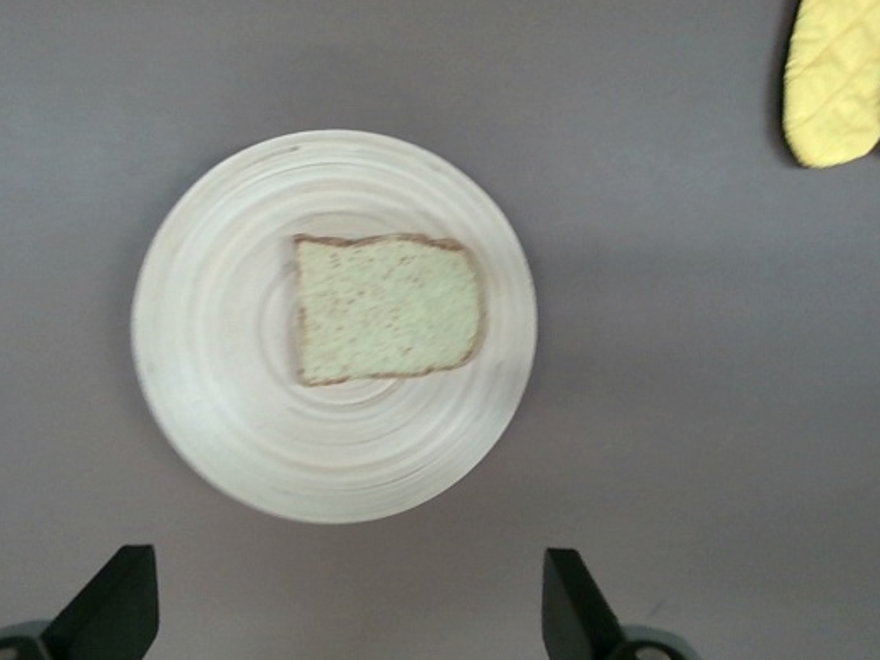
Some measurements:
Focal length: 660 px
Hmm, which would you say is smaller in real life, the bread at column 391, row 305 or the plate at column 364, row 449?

the bread

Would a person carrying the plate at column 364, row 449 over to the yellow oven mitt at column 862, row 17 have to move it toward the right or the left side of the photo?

right

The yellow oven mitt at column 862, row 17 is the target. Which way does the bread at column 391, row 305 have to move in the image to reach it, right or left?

right

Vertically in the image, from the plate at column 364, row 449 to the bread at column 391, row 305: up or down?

up

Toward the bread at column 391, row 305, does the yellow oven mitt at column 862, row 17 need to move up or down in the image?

down

